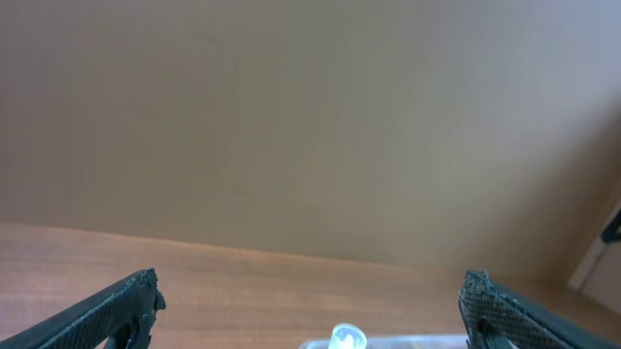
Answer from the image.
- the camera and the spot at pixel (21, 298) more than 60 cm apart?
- No.
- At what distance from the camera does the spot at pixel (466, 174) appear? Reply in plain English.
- The distance between the lens and the spot at pixel (466, 174) is 72 cm.
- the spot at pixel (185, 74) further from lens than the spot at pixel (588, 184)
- No.
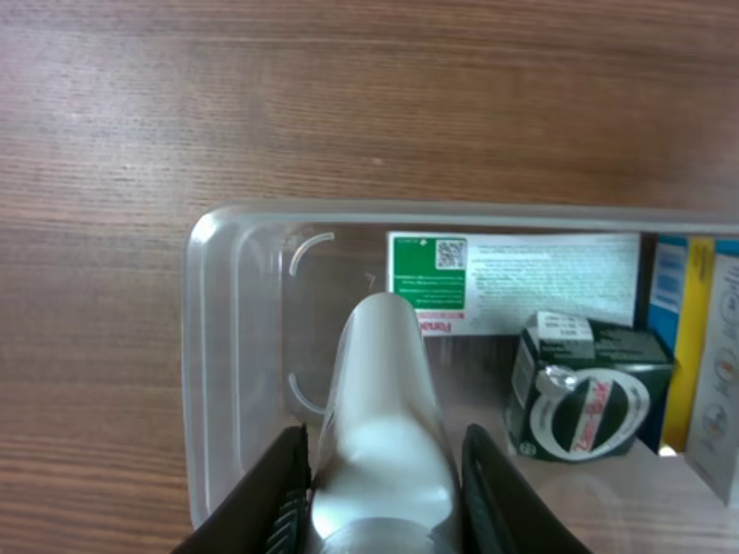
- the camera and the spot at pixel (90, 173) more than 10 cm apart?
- Yes.
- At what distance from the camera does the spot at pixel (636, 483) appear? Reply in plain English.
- The distance between the lens and the spot at pixel (636, 483) is 28 cm.
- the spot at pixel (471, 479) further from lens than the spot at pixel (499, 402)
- No.
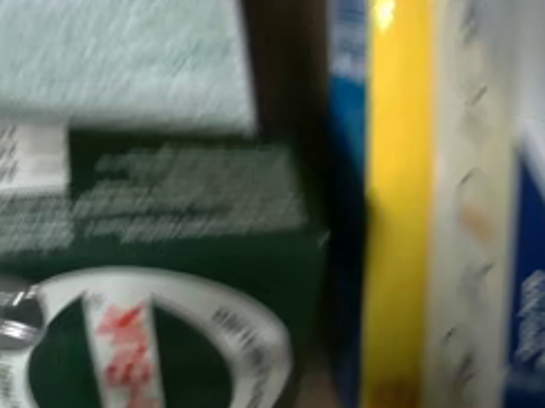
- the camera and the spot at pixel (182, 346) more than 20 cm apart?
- No.
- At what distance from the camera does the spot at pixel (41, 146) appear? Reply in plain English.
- The distance between the lens and the spot at pixel (41, 146) is 11 cm.
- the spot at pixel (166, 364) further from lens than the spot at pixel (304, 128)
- No.
